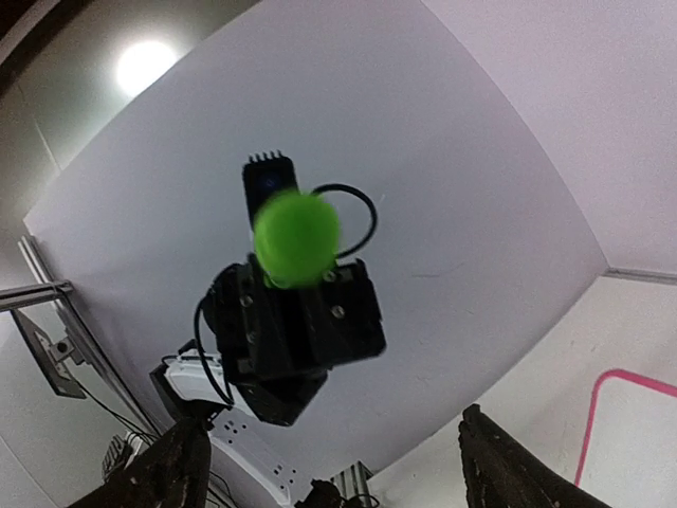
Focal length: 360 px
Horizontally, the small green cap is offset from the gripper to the left.
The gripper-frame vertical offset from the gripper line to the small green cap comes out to 4 cm up.
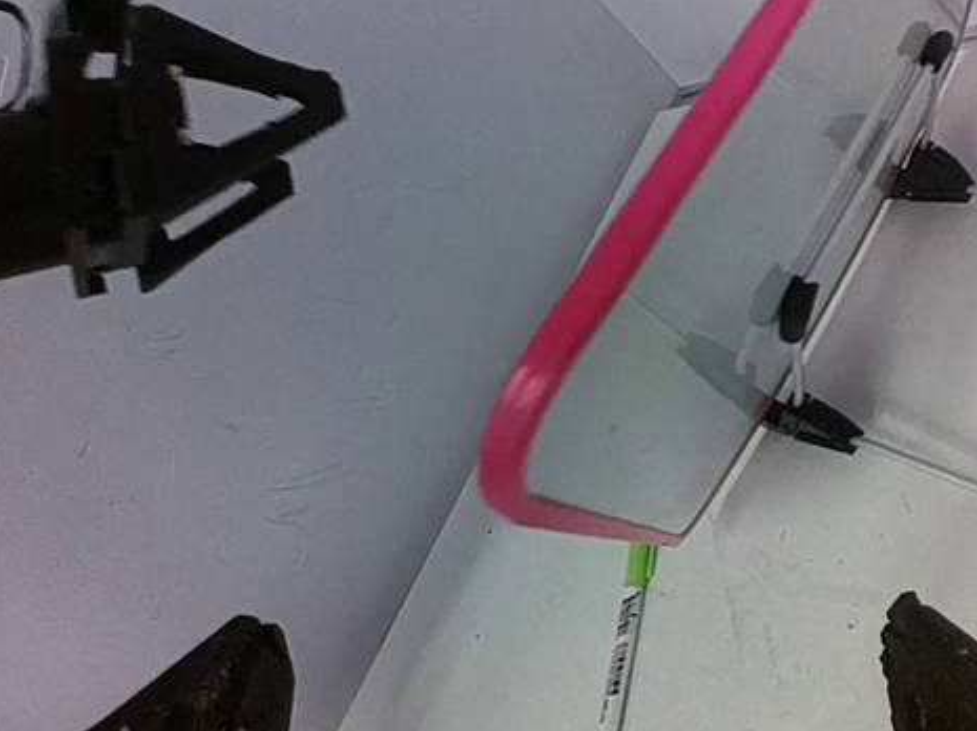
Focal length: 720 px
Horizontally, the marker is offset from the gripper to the right.
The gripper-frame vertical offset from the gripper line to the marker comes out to 25 cm down.
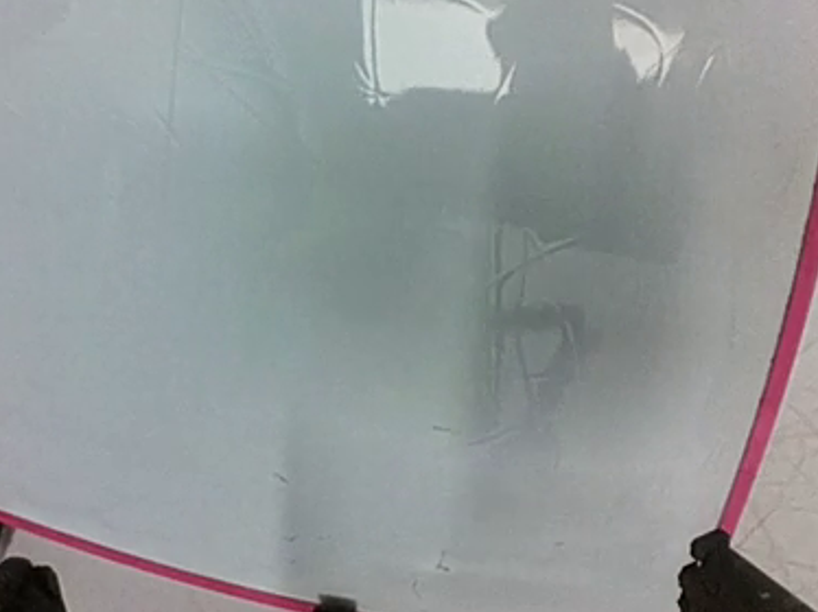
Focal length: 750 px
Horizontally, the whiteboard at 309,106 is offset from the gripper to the left.
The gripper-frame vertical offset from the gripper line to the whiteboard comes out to 4 cm up.
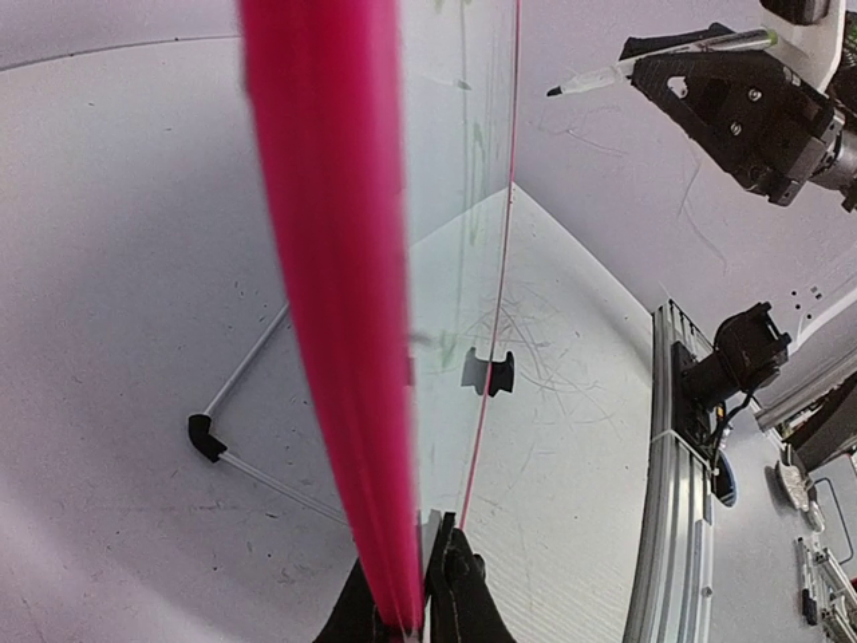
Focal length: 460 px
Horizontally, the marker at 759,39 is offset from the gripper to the right.
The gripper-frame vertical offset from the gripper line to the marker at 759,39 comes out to 14 cm up.
